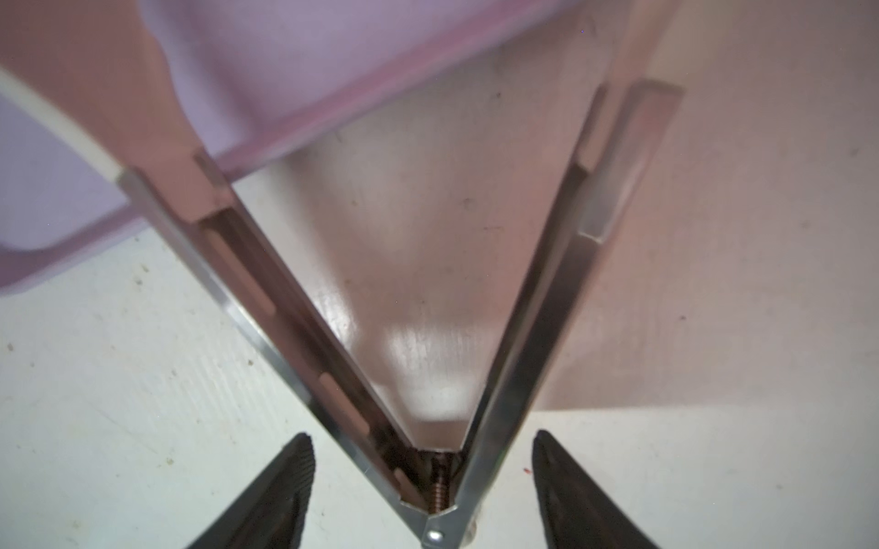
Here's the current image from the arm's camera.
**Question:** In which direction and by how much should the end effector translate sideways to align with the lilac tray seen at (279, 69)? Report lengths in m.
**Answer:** 0.038 m to the left

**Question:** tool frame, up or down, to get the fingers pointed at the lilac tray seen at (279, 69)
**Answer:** up

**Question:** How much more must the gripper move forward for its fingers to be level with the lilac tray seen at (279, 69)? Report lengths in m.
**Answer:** 0.027 m

